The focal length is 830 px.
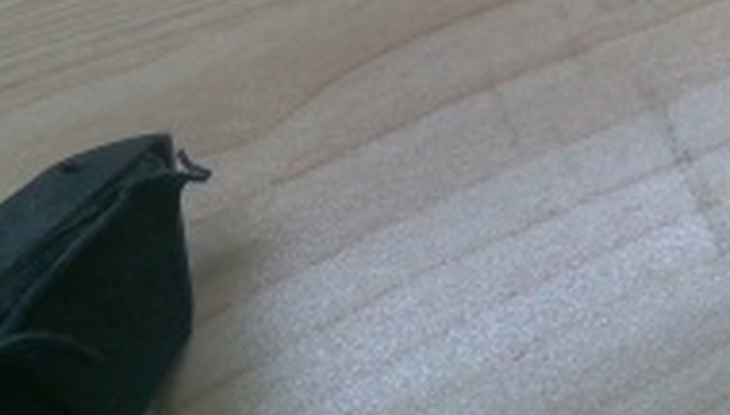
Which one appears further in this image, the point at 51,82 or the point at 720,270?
the point at 51,82

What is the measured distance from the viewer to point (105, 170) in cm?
8.1

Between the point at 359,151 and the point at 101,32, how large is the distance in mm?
41

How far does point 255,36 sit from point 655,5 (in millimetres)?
55

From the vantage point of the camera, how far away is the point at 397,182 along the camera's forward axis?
106 millimetres

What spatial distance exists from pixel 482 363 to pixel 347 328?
16 mm

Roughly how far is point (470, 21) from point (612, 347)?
0.05m

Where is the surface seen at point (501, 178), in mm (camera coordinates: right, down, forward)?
(17, -4, 104)

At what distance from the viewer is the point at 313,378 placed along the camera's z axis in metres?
0.10

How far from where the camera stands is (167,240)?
3.43 inches

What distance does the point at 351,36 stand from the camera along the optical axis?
4.49 inches

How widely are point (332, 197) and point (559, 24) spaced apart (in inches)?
1.52

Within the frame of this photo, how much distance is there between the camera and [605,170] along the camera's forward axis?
0.10m

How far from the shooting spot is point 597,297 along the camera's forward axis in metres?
0.10

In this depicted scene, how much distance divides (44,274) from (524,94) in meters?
0.06

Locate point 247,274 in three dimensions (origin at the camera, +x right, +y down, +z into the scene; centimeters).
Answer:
(-1.4, 0.8, 10.4)

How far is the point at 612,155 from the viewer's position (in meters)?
0.10

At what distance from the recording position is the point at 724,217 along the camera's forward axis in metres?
0.10

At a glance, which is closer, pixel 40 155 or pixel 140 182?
pixel 140 182

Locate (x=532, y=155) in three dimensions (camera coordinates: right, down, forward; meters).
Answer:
(0.021, -0.007, 0.104)
